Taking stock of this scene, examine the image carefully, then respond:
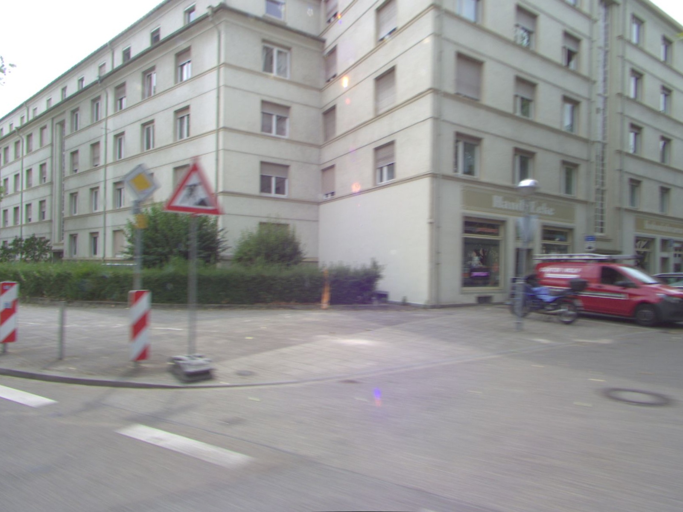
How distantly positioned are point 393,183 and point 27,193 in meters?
38.4

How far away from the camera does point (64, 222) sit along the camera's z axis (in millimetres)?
35398

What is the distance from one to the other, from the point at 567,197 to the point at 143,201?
1922 cm

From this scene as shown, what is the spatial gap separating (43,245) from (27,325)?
80.8 ft

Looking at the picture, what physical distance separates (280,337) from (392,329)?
2.85 m

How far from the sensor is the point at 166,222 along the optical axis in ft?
54.4

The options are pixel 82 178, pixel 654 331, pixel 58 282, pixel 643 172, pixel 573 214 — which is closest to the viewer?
pixel 654 331

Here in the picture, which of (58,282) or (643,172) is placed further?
(643,172)

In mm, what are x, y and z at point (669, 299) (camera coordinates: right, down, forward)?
(9467, 1211, 11604)

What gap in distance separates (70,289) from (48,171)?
27.5 metres

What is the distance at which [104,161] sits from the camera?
2952cm

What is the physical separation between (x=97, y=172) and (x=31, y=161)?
48.3 feet

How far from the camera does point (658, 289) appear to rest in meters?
11.9

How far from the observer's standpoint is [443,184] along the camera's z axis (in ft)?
51.6

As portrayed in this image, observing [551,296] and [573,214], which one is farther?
[573,214]

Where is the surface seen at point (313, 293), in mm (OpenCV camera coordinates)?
(-928, 1209, 14052)

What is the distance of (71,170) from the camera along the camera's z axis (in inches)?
1309

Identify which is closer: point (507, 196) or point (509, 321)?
point (509, 321)

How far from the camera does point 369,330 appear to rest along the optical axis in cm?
994

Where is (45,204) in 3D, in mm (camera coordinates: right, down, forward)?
(-25221, -4228, 37138)

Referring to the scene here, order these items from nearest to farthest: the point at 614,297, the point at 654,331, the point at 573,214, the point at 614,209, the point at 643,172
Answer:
the point at 654,331
the point at 614,297
the point at 573,214
the point at 614,209
the point at 643,172

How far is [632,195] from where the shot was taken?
2401 cm

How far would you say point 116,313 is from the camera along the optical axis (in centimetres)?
1287
